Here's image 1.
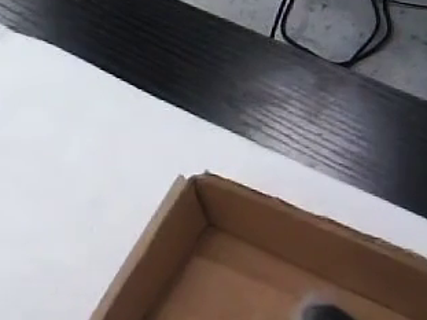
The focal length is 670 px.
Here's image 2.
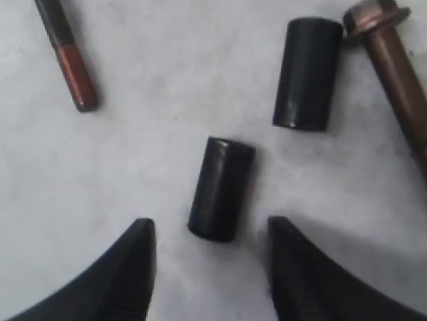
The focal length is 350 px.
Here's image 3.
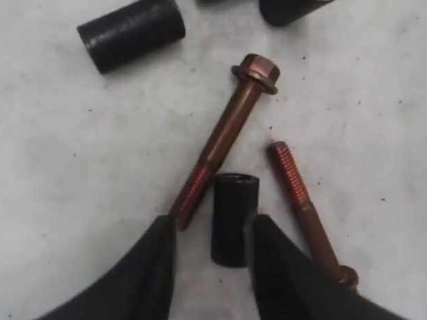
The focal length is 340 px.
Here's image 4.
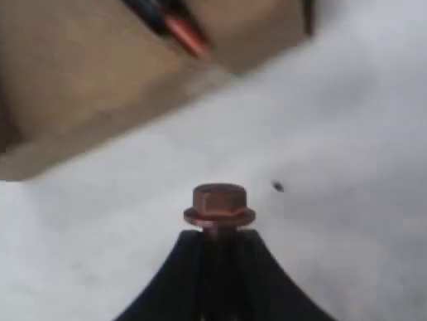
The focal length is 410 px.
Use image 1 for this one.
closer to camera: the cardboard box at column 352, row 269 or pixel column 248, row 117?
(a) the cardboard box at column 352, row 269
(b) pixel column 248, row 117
a
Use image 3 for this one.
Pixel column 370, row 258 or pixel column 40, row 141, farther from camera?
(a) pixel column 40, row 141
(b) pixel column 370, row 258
b
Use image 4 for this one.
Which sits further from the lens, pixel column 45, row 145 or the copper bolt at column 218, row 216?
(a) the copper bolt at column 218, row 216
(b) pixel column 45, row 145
b
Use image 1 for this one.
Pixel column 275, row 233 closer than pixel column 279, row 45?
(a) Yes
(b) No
a
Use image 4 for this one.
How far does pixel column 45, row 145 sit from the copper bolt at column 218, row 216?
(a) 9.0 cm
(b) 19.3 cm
a
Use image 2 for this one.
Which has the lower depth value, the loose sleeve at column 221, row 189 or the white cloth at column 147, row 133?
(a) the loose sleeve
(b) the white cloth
a
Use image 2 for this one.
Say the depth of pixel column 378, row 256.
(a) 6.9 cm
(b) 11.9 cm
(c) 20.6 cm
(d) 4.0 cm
b
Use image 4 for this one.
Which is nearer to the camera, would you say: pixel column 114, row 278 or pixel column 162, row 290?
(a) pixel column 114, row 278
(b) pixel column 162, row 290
b
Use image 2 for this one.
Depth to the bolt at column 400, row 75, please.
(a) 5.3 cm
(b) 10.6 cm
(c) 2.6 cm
b
